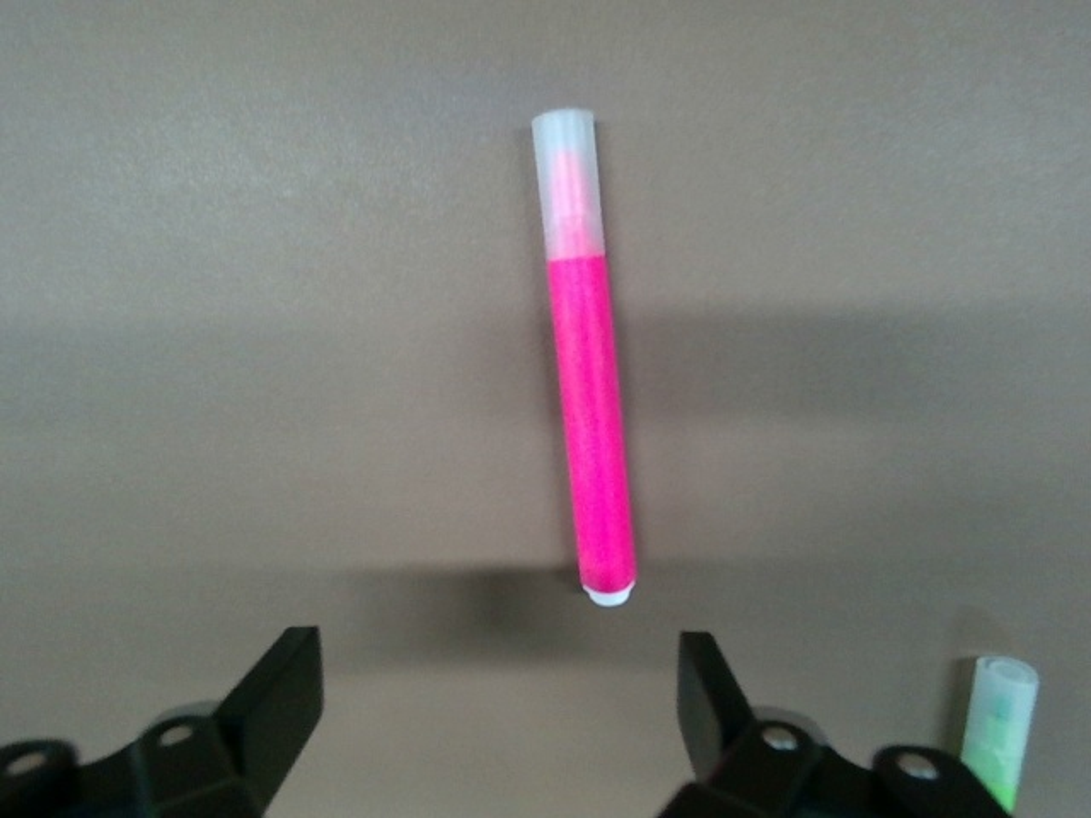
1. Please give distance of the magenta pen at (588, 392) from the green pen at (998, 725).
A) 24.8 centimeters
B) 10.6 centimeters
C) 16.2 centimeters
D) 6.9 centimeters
C
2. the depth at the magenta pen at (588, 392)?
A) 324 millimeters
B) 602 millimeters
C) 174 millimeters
C
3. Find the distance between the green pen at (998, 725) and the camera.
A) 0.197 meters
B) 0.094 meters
A
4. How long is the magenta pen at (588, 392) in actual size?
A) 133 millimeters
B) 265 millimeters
A
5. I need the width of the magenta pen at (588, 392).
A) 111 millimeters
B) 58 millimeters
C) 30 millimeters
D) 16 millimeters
D
